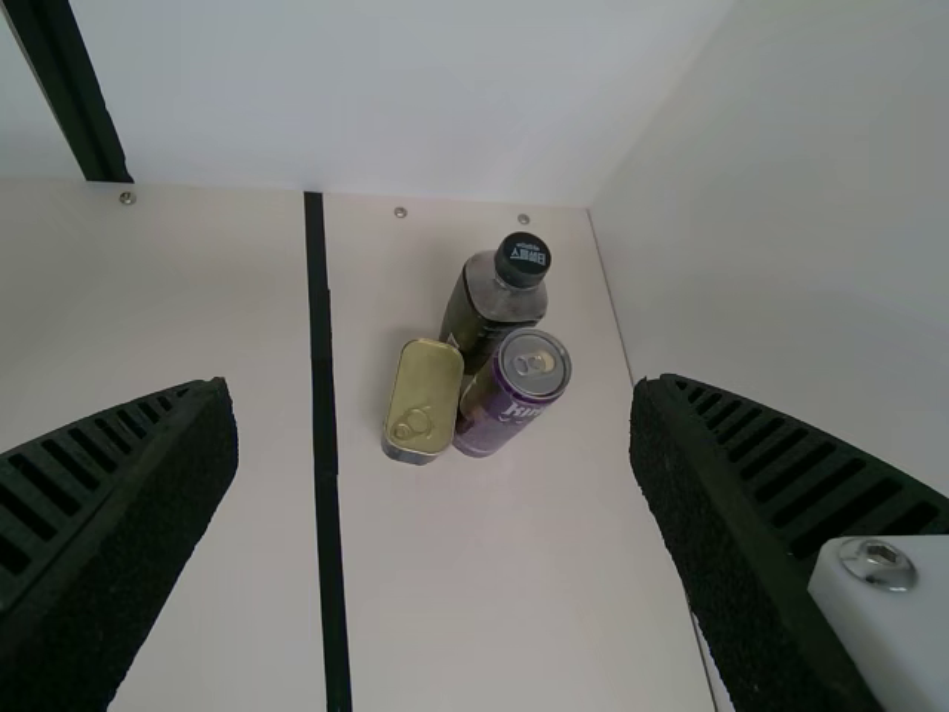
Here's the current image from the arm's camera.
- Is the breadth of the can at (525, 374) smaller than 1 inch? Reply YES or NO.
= NO
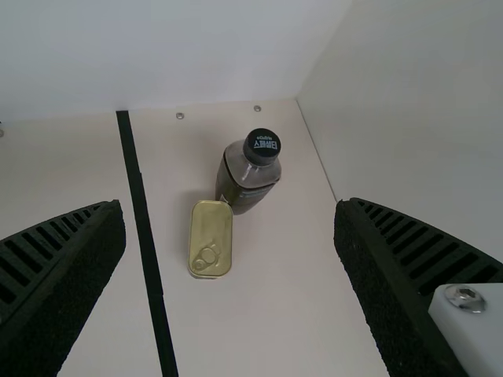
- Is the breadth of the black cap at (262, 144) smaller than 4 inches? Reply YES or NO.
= YES
